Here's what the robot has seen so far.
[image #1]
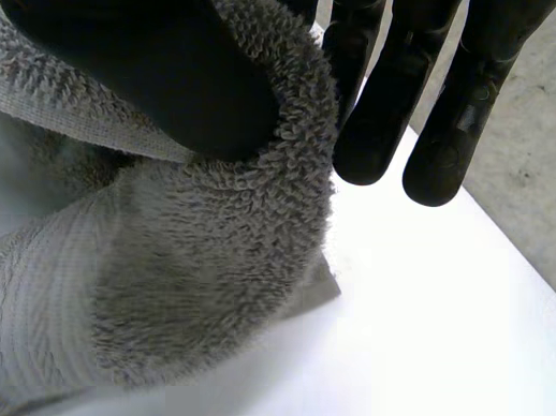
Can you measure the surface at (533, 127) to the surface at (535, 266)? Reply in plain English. distance from the surface at (533, 127) to the surface at (535, 266) is roughly 19.6 centimeters
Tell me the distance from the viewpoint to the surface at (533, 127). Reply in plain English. From the viewpoint of this photo, the surface at (533, 127) is 54.7 centimeters away.
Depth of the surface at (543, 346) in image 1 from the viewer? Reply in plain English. The range from the camera to the surface at (543, 346) in image 1 is 47.0 centimeters.
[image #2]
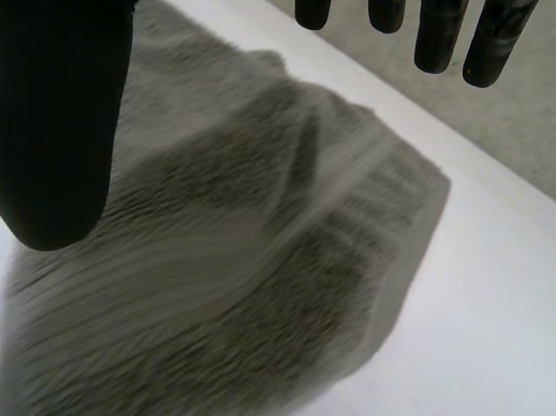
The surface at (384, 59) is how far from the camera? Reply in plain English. Relative to the camera, the surface at (384, 59) sits at a depth of 64.0 centimeters.
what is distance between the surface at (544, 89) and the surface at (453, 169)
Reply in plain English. From the surface at (544, 89) to the surface at (453, 169) it is 18.4 centimeters.
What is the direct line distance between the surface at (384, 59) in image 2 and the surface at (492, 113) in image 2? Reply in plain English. The 3D distance between the surface at (384, 59) in image 2 and the surface at (492, 113) in image 2 comes to 17.9 centimeters.
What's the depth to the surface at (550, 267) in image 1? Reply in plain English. Relative to the camera, the surface at (550, 267) in image 1 sits at a depth of 56.7 centimeters.
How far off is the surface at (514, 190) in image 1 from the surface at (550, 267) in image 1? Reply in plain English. Between the surface at (550, 267) in image 1 and the surface at (514, 190) in image 1, the distance is 11.6 centimeters.
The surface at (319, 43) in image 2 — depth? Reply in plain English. Along the camera's viewing axis, the surface at (319, 43) in image 2 is 64.8 centimeters out.
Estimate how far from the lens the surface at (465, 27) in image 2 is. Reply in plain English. Relative to the camera, the surface at (465, 27) in image 2 sits at a depth of 56.9 centimeters.
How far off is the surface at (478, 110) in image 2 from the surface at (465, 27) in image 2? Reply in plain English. Taking depth into account, the surface at (465, 27) in image 2 and the surface at (478, 110) in image 2 are 12.0 centimeters apart.
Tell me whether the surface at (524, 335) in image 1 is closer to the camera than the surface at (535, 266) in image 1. yes
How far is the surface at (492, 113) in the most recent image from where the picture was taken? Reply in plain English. Seen from the camera, the surface at (492, 113) in the most recent image lies at a depth of 59.6 centimeters.
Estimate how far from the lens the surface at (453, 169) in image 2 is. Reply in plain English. From the lens, the surface at (453, 169) in image 2 is about 52.7 centimeters away.
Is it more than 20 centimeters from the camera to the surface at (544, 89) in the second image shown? yes
